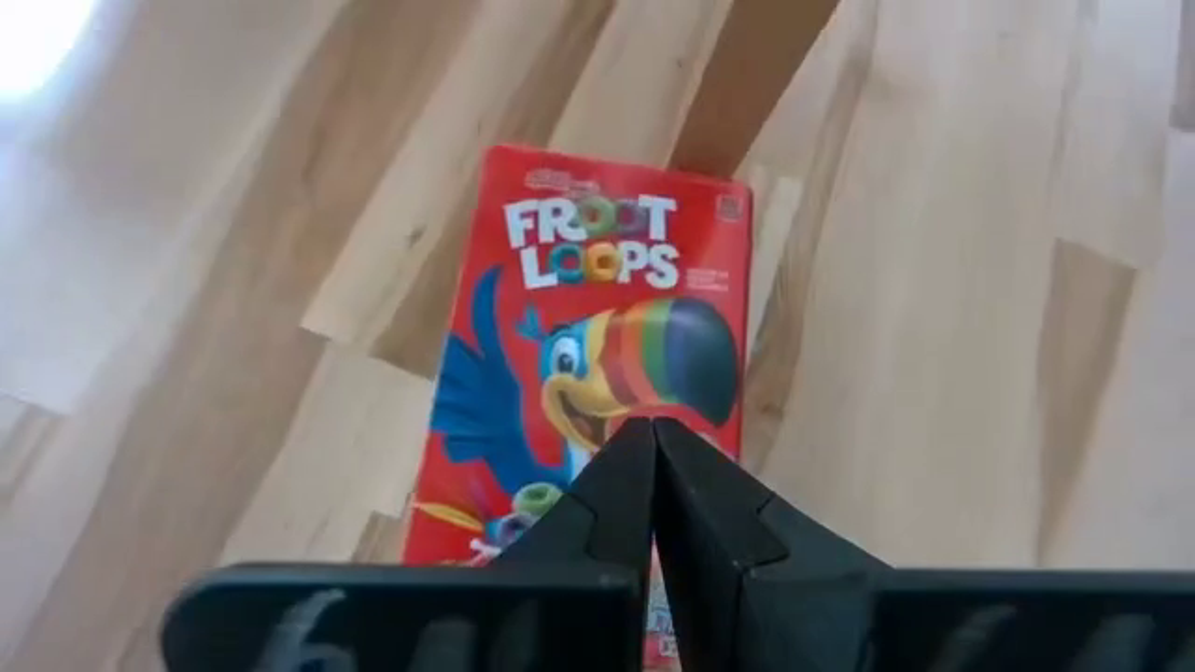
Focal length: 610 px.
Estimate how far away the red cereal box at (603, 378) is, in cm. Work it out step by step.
Actual span ≈ 7.3 cm
Opposite edges: (445, 350), (739, 402)
Span in pixels = sqrt((739 - 445)^2 + (402 - 350)^2) = 299 px
Depth = focal length * actual span / span in pixels = 610 * 7.3 / 299 = 14.9 cm
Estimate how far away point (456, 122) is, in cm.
21.1
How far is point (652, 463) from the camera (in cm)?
8.4
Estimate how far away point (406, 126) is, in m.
0.208
